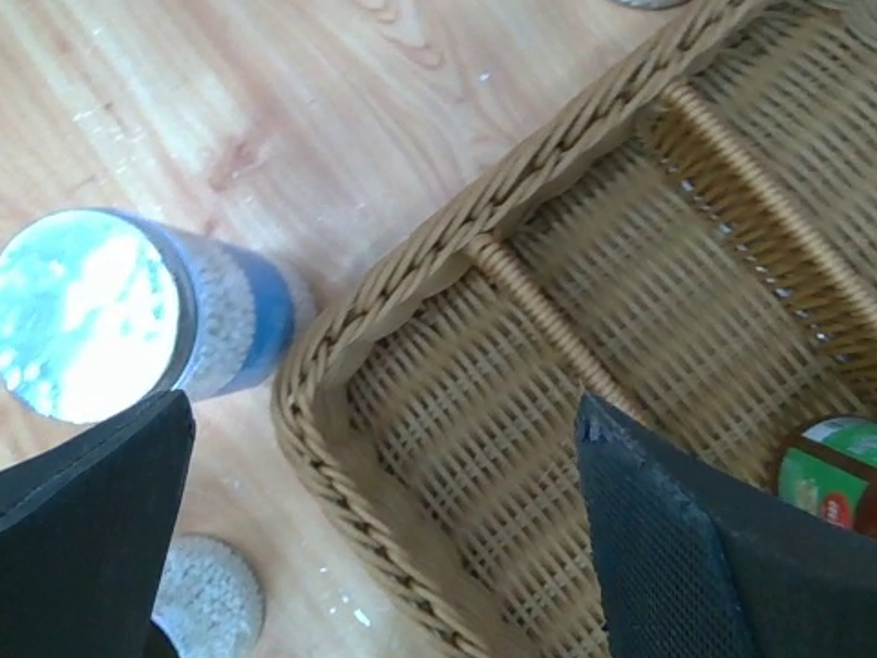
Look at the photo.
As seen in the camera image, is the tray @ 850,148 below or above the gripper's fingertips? Above.
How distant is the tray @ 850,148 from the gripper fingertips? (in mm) 266 mm.
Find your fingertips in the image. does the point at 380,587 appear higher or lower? Lower.
